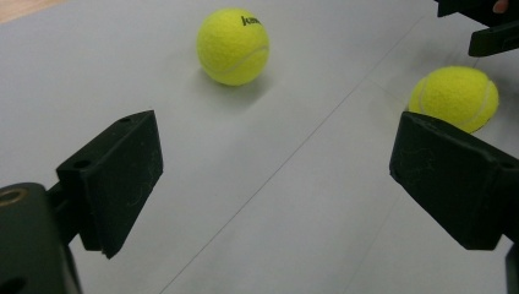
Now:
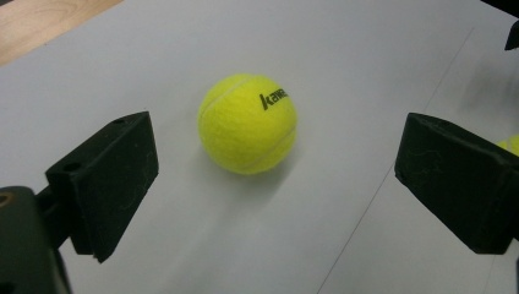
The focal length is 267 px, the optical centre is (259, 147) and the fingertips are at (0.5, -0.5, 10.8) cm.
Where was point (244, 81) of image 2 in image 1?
[231, 9]
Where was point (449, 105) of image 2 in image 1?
[398, 66]
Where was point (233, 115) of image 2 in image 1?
[221, 27]
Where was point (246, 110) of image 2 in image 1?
[231, 24]
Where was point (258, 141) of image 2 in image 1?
[238, 46]
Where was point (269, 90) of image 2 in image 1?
[249, 15]
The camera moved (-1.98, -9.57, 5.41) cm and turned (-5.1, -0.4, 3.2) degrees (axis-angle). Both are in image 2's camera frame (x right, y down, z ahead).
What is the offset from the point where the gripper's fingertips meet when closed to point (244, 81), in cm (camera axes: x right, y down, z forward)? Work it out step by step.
Match in image 1: (231, 9)
Lens distortion: small
Without the rotation = (231, 9) rotated by (5.1, 0.4, -3.2) degrees = (223, -21)
Disparity in y = -21 − 81 = -102 px
Pixels from centre = -21 − 147 = -168 px
Depth = (focal length × move down − pixels from centre × move ahead) ÷ disparity = (267 × (-9.57) − (-168) × 5.41) ÷ (-102) = (-2555.19 − (-908.88)) ÷ (-102) = -1646.31 ÷ (-102) = 16.1 cm
Right of the camera = (x − centre x) × depth ÷ focal length = (244 − 259) × 16.1 ÷ 267 = -0.9 cm
Down from the camera = (y − centre y) × depth ÷ focal length = (81 − 147) × 16.1 ÷ 267 = -4.0 cm
From the fingertips = (right, down, depth) − fingertips = (-0.9, -4.0, 16.1) − (0.5, -0.5, 10.8) = (-1.4, -3.5, 5.3) cm
Would the fingertips close on that exact spot? no
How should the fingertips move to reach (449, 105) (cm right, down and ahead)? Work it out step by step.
Match in image 1: (398, 66)
Lens distortion: small
Without the rotation = (398, 66) rotated by (5.1, 0.4, -3.2) degrees = (399, 31)
Disparity in y = 31 − 105 = -74 px
Pixels from centre = 31 − 147 = -116 px
Depth = (focal length × move down − pixels from centre × move ahead) ÷ disparity = (267 × (-9.57) − (-116) × 5.41) ÷ (-74) = (-2555.19 − (-627.56)) ÷ (-74) = -1927.63 ÷ (-74) = 26.0 cm
Right of the camera ≈ 18.8 cm
Down from the camera ≈ -4.1 cm
From the fingertips = (right, down, depth) − fingertips = (18.8, -4.1, 26.0) − (0.5, -0.5, 10.8) = (18.3, -3.6, 15.2) cm
Would the fingertips close on that exact spot? no
